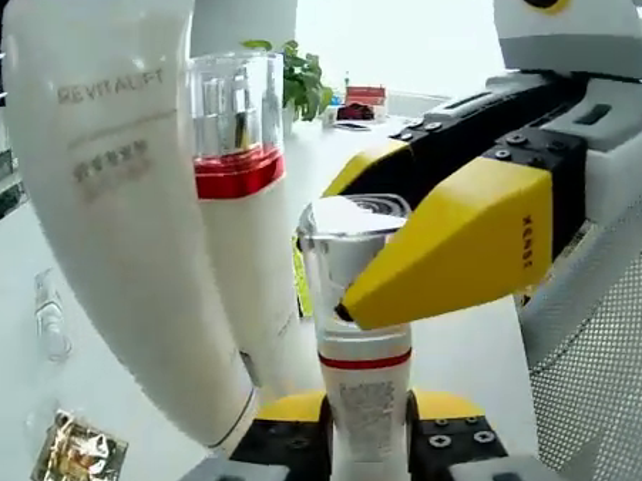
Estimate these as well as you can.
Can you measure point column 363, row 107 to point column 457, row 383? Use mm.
My estimate is 1407 mm.
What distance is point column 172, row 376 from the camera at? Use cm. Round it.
Somewhere near 8 cm.
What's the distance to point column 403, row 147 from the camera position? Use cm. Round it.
Its depth is about 9 cm.
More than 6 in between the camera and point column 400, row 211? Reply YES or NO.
NO
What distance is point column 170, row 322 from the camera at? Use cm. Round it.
That's 8 cm.
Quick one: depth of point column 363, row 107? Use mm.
1349 mm from the camera.
